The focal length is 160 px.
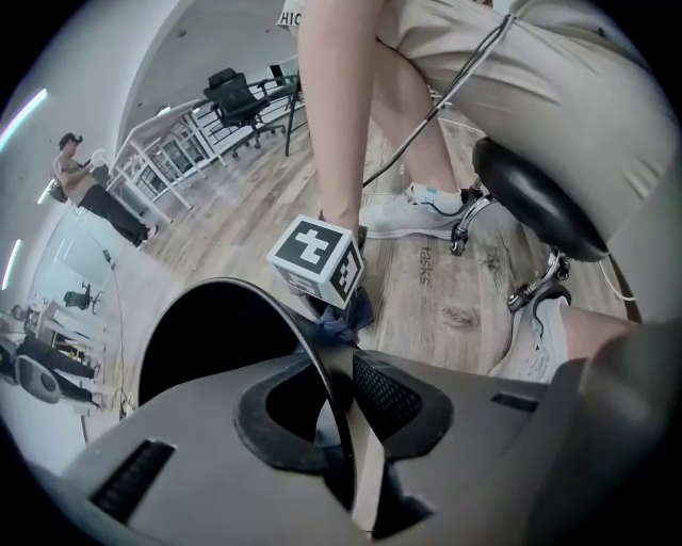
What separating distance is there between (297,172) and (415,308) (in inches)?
31.69

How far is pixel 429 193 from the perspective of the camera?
11.75 inches

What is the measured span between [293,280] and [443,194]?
34.1 centimetres

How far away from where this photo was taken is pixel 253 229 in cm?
56.0

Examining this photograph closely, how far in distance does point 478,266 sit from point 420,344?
234mm

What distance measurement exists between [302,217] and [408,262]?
0.28 meters

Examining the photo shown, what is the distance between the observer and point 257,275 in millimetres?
440

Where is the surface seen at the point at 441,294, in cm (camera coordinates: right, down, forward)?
(20.9, 4.5, 30.4)

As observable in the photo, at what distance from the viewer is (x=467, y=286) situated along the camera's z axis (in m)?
0.30

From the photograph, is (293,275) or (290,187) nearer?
(293,275)

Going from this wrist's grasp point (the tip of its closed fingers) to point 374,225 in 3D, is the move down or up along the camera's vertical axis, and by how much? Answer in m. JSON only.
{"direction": "up", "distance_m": 0.175}

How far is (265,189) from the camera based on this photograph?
70.9 cm

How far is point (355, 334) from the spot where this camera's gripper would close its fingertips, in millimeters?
210

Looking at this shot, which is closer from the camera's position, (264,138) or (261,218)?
(261,218)

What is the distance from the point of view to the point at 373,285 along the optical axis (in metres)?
0.35

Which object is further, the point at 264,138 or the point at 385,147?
the point at 264,138

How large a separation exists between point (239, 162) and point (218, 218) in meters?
0.91

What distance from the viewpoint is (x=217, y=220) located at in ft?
2.27

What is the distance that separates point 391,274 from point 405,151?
0.27 meters

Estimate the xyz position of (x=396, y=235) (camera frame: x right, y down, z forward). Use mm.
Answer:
(139, -97, 389)

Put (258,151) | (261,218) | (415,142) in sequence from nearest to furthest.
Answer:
(415,142) → (261,218) → (258,151)

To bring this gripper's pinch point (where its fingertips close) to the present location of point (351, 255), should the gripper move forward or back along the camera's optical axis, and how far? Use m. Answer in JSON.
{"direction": "forward", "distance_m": 0.057}

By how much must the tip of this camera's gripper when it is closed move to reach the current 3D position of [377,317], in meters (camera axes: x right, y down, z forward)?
(0.064, 0.036, 0.204)

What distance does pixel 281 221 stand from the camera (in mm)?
542

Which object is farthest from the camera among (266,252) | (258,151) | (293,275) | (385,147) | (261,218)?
(258,151)

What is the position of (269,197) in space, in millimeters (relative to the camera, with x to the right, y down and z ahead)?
(-331, -344, 656)

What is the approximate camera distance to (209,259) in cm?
54.6
